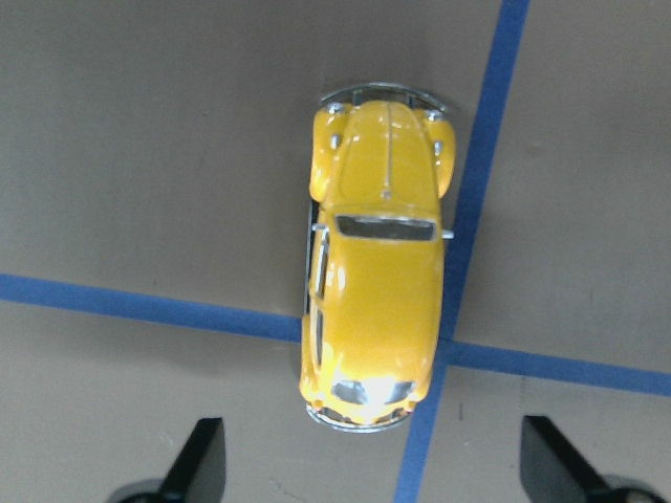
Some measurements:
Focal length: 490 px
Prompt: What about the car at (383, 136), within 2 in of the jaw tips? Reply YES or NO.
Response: NO

